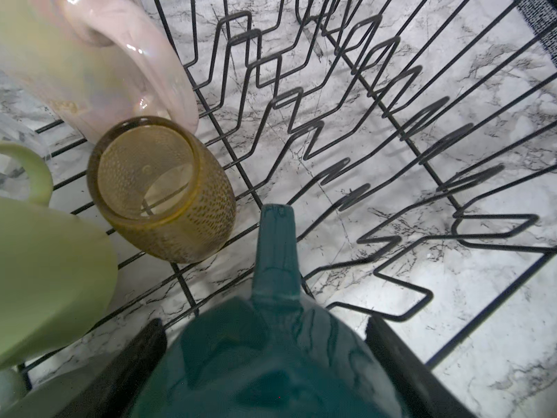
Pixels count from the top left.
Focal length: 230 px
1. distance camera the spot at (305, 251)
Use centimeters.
I'd estimate 20.8 centimeters.
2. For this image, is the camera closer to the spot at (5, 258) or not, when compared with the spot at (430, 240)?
yes
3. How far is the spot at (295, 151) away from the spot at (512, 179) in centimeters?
They're about 22.7 centimeters apart.
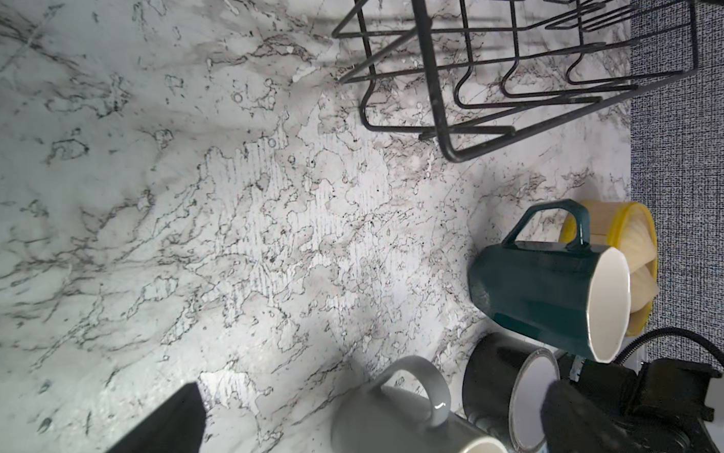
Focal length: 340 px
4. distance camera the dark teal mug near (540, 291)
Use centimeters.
I'd estimate 26.8 centimeters.
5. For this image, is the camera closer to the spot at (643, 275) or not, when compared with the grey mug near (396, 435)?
no
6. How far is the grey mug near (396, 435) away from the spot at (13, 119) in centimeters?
They're about 23.8 centimeters apart.
